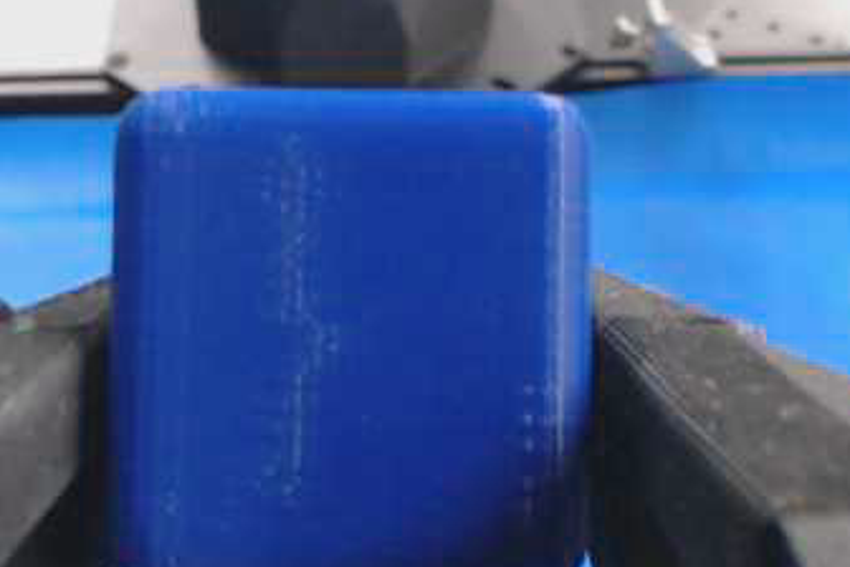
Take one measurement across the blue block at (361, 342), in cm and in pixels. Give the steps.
True size: about 3.9 cm
Opposite edges: (112, 339), (588, 346)
Apparent size = sqrt((588 - 112)^2 + (346 - 339)^2) = 476 px
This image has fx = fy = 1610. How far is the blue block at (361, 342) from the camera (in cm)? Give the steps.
Depth = focal length * true size / apparent size = 1610 * 3.9 / 476 = 13.2 cm
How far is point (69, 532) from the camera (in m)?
0.14
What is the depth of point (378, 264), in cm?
13.1
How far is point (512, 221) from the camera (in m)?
0.13
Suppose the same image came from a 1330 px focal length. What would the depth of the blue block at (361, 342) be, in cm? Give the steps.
Depth = focal length * true size / apparent size = 1330 * 3.9 / 476 = 10.9 cm
